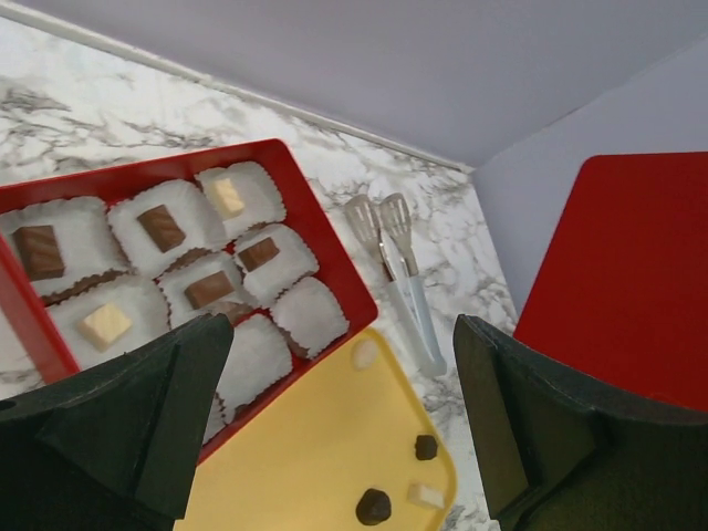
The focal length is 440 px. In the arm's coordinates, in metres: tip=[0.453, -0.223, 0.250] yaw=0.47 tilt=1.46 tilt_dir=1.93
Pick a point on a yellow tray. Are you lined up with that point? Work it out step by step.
Yellow tray: pixel (337, 434)
Going straight down, the gripper lands at: (118, 424)
Gap right in the picture: about 0.194 m
Gap up in the picture: about 0.017 m (measured parallel to the ground, though from here the point appears below the landing spot)
Picture right, in the arm's axes = (cos(yaw), sin(yaw)) = (cos(0.47), sin(0.47)) = (0.892, 0.453)
Picture up, in the arm's axes = (-sin(yaw), cos(yaw)) = (-0.453, 0.892)
Move = gap right * picture right + gap up * picture up = 0.194 * (0.892, 0.453) + 0.017 * (-0.453, 0.892) = (0.165, 0.103) m
Goal = tip + move = (0.453, -0.223) + (0.165, 0.103) = (0.618, -0.120) m
Length of the move = sqrt(0.165^2 + 0.103^2) = 0.195 m
Lined up (within 0.02 m)? 0.195 >= 0.02, so no
